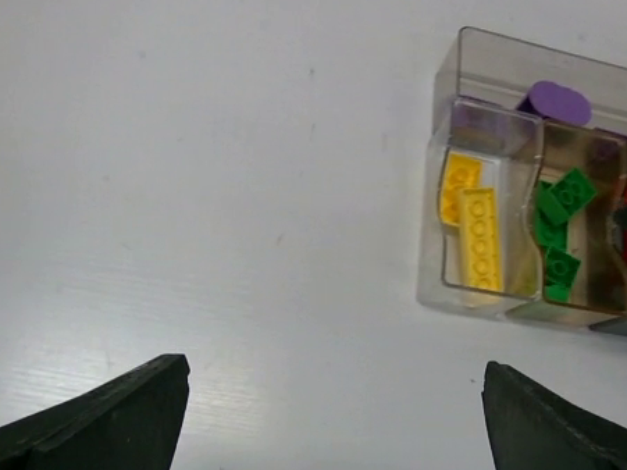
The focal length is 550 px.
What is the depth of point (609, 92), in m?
0.520
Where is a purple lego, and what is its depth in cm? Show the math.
Location: (551, 102)
Endpoints: (527, 93), (591, 112)
Apparent span = sqrt((591 - 527)**2 + (112 - 93)**2) = 67 px
Real span ~ 6.3 cm
Distance from the camera = focal length * real span / apparent span = 550 * 6.3 / 67 = 51.7 cm
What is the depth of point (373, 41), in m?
0.503
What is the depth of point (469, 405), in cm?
44.2
